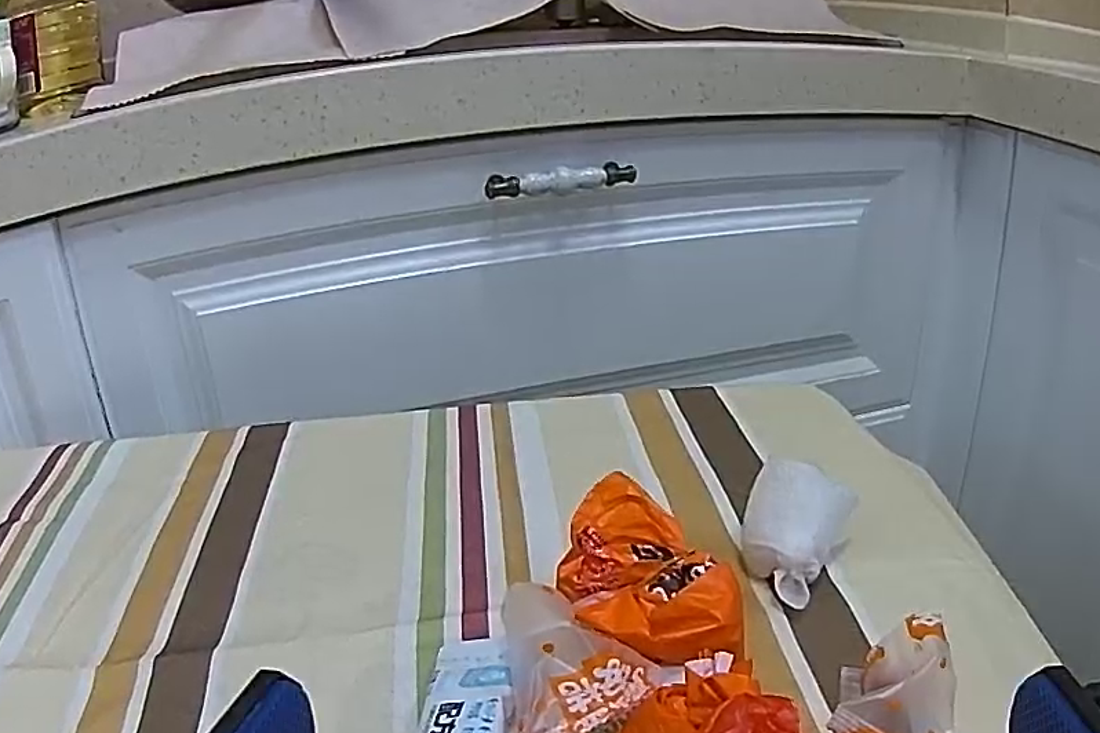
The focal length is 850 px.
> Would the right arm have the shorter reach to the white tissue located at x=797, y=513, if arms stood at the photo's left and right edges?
Yes
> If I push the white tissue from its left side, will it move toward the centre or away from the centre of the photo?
Away from the centre
